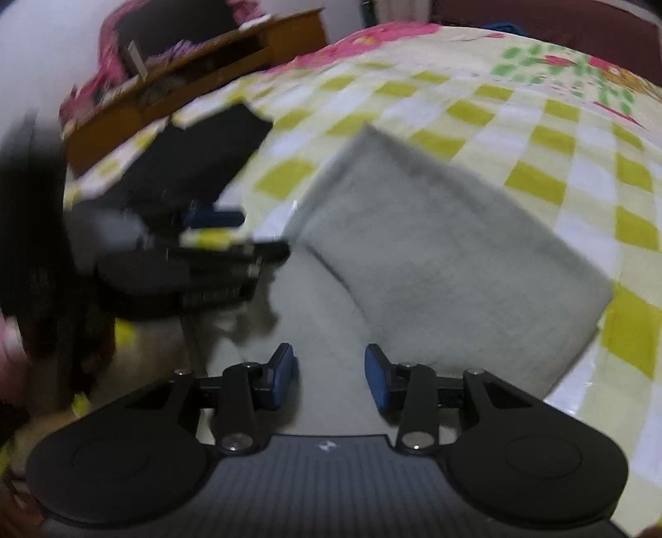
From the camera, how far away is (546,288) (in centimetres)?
13.0

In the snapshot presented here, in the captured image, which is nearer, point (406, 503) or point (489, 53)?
point (406, 503)

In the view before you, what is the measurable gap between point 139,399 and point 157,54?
162.7 cm

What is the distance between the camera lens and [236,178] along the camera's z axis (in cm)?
34.8

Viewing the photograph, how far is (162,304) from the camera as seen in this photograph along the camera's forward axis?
0.401ft

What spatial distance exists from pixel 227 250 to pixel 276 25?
4.824 ft

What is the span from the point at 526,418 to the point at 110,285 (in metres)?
0.15

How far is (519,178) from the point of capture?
22.6 centimetres

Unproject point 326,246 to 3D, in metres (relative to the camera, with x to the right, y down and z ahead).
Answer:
(0.000, -0.018, 0.180)

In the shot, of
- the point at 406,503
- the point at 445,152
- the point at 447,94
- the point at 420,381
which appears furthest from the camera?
the point at 447,94

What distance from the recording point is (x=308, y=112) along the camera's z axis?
398 mm

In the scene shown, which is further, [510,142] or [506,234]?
[510,142]

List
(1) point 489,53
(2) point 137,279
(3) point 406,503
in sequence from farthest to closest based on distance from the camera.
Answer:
(1) point 489,53 → (2) point 137,279 → (3) point 406,503

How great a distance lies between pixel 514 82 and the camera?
1.218 ft

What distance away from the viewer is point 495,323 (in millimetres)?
129

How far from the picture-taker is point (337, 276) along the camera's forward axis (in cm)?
17.2

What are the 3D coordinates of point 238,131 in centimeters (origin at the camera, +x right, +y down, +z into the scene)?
(-11.8, -19.3, 36.8)

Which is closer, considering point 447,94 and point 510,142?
point 510,142

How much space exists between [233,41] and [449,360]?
4.963ft

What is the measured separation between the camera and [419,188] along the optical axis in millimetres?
177

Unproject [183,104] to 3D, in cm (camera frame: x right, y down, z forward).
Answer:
(-58.8, -70.8, 102.5)

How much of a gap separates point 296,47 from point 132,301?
5.067ft

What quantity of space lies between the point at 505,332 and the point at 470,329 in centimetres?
1.8
